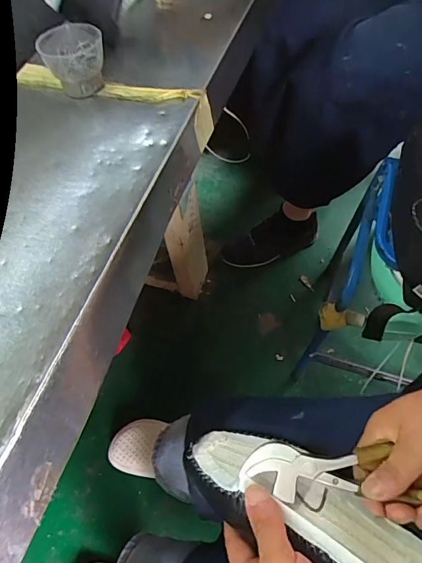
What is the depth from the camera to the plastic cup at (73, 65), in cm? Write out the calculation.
Edge pixels: (72, 22), (72, 97)
Real size across the view ≈ 7.9 cm
Apparent size = 97 - 22 = 75 px
Focal length ≈ 420 px
Depth = focal length × real size / apparent size = 420 × 7.9 / 75 = 44.2 cm
